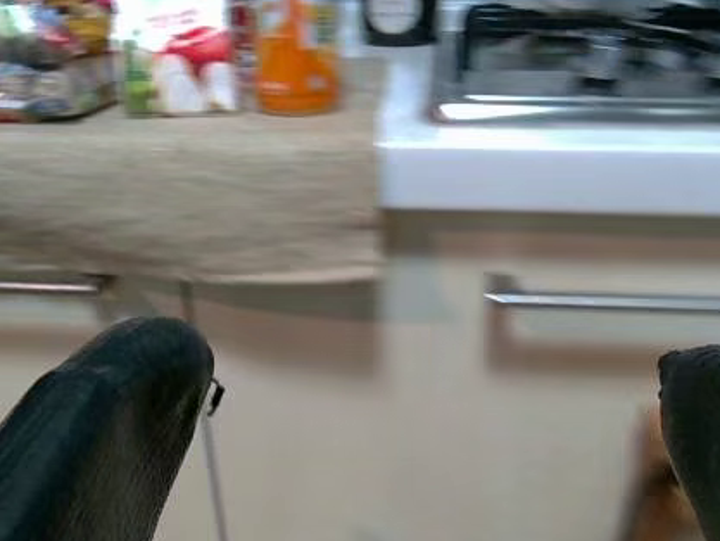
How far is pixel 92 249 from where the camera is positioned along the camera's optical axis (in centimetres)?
40.3

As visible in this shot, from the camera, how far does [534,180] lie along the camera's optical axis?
1.189 ft

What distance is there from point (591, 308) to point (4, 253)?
34.6cm

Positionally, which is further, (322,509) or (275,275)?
(322,509)

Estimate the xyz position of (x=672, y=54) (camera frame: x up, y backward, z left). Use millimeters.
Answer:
(140, -451, -203)

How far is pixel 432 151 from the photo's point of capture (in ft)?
1.190

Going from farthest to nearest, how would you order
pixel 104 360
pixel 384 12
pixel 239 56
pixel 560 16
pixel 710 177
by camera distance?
pixel 384 12 → pixel 560 16 → pixel 239 56 → pixel 710 177 → pixel 104 360

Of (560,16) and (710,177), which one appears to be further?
(560,16)

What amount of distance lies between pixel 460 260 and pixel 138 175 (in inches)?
7.20

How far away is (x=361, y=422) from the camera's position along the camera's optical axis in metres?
0.456

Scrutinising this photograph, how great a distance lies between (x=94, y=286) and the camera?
1.378ft

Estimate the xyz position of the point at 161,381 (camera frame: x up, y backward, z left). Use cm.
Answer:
(-1.4, -8.6, 2.4)

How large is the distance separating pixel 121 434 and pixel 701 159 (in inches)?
13.54

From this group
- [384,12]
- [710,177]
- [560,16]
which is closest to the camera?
[710,177]

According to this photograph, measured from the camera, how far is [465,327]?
16.37 inches

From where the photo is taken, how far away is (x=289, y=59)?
409 mm

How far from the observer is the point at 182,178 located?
14.78 inches

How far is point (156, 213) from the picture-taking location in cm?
38.3

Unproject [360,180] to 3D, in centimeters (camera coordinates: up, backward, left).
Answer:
(4.6, -36.2, -0.1)

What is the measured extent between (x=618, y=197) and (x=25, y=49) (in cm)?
36.0

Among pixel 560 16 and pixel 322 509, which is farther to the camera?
pixel 560 16

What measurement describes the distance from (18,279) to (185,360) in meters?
0.387

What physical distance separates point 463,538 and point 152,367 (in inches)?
17.71
